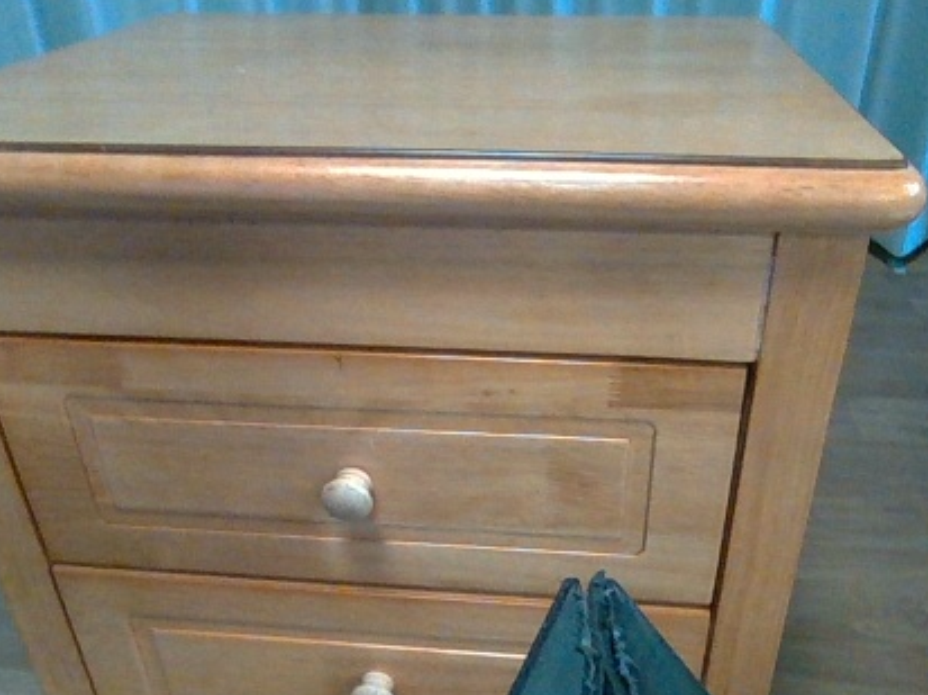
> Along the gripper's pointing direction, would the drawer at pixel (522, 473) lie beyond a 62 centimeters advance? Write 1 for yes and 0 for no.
0
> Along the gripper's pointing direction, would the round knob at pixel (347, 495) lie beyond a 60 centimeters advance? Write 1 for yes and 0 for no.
0
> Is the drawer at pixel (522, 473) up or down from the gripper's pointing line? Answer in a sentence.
For pointing at the drawer at pixel (522, 473), the required vertical shift in the tool frame is down.
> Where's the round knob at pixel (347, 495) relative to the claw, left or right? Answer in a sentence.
To reach the round knob at pixel (347, 495), the hand has to go left.
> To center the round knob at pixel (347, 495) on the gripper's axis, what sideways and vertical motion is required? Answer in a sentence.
To center the round knob at pixel (347, 495) on the tool axis, the gripper moves 8.0 centimeters left and 18.5 centimeters down.
